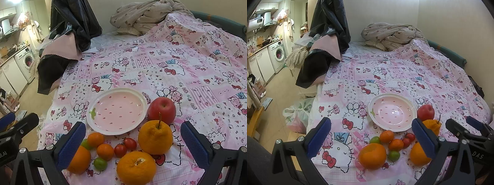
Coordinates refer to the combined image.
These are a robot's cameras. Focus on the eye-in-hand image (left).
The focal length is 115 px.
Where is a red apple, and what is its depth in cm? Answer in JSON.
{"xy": [161, 109], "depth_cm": 28.6}
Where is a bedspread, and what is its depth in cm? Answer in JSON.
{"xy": [203, 70], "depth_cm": 44.9}
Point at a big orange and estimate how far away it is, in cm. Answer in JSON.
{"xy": [79, 161], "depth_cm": 20.5}
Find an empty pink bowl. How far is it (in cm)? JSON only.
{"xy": [138, 100], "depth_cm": 39.1}
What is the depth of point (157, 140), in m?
0.210
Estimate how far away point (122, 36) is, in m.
1.126
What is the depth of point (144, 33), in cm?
99.2
